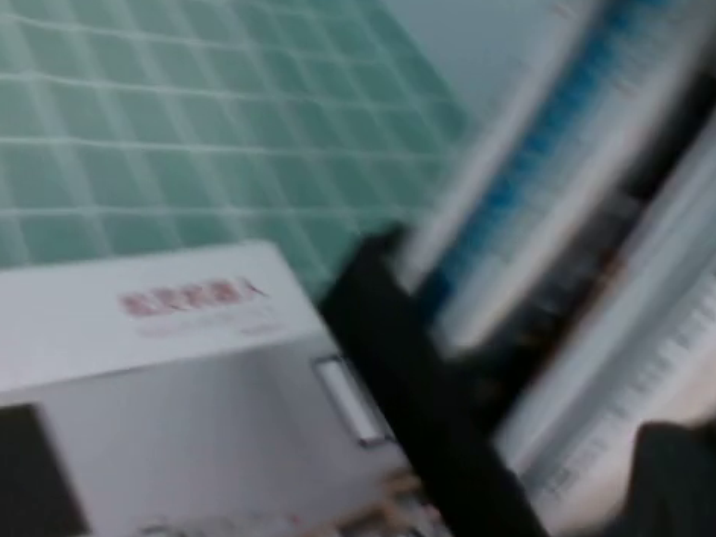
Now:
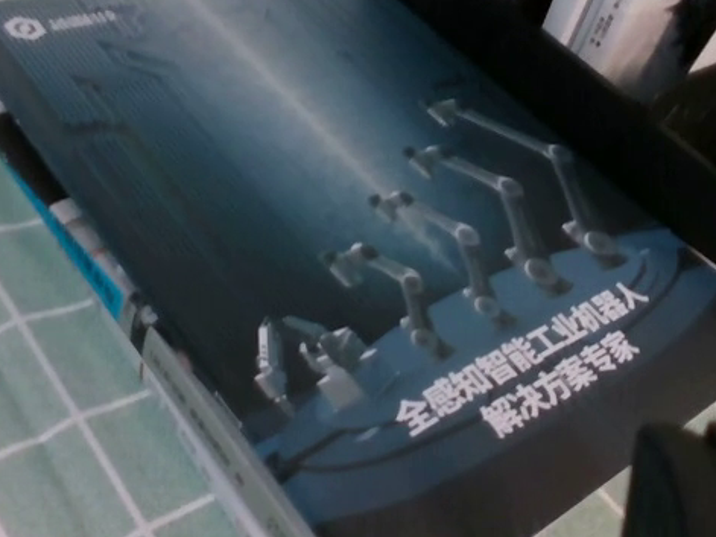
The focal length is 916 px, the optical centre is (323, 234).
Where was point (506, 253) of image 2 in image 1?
out of view
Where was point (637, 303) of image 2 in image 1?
out of view
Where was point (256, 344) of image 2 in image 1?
out of view
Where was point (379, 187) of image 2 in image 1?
out of view
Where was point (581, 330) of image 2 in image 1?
out of view
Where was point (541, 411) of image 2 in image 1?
out of view
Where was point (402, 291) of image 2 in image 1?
out of view
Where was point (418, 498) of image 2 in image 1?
out of view
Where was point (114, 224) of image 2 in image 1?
out of view
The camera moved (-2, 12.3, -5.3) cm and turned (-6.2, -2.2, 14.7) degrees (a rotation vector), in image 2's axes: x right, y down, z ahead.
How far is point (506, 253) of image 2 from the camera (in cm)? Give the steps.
Same point in image 1: out of view, so can't triangulate
Depth ≈ 34.4 cm
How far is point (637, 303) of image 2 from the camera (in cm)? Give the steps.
Same point in image 1: out of view, so can't triangulate
Depth ≈ 34.2 cm
